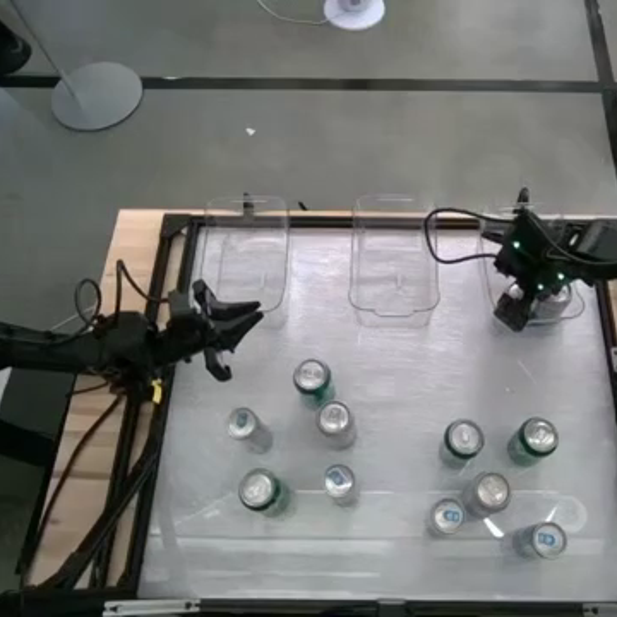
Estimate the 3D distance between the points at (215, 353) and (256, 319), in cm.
9.3
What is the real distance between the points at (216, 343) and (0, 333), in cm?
33.7
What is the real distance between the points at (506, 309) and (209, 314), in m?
0.482
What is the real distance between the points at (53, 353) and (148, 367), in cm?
14.7
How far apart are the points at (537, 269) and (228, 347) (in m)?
0.505
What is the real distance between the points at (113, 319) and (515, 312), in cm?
61.8
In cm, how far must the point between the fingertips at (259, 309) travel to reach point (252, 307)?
1.2
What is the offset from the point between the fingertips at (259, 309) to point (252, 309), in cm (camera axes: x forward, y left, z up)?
0.6, 1.2, 0.0
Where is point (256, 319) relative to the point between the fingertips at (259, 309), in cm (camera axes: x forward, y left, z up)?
-0.8, 0.4, -1.6
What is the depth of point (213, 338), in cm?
83.3
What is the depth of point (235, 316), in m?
0.886
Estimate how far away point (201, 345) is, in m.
0.850
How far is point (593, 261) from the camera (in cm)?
75.6
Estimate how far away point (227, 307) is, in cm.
87.3
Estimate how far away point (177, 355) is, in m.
0.849
